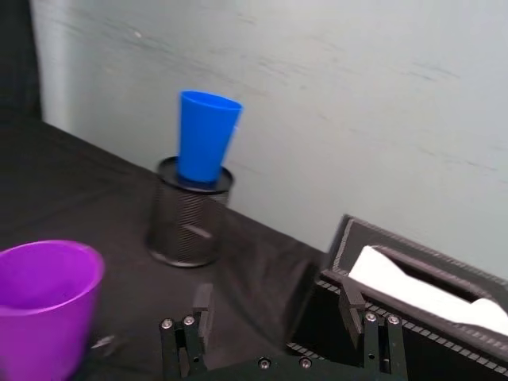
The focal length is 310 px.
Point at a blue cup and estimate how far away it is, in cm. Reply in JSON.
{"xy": [205, 137], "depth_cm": 29.8}
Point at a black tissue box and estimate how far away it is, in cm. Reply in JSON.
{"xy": [413, 318], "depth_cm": 21.9}
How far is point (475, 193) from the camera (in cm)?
61.9
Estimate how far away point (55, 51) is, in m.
0.914
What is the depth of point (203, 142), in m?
0.301
